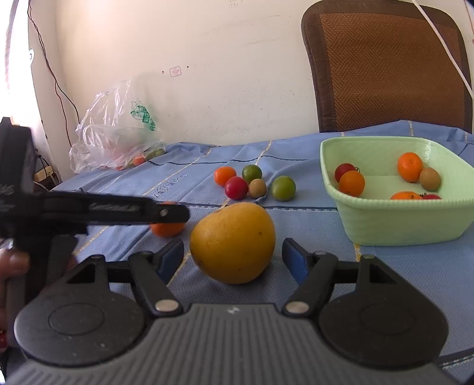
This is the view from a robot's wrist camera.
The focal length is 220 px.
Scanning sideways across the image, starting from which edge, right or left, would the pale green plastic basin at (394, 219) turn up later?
left
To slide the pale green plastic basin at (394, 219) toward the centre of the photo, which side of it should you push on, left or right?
right
